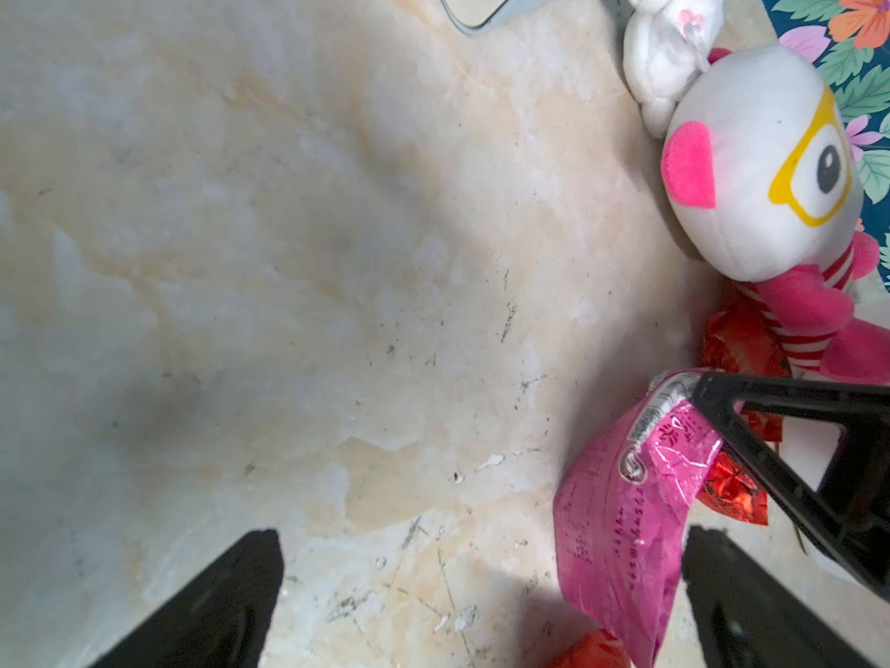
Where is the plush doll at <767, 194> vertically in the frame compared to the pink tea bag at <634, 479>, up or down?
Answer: up
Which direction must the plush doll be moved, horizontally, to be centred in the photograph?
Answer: left
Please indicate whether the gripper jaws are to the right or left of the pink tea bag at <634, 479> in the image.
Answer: left
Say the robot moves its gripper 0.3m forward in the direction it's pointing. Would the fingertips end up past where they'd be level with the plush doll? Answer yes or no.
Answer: yes
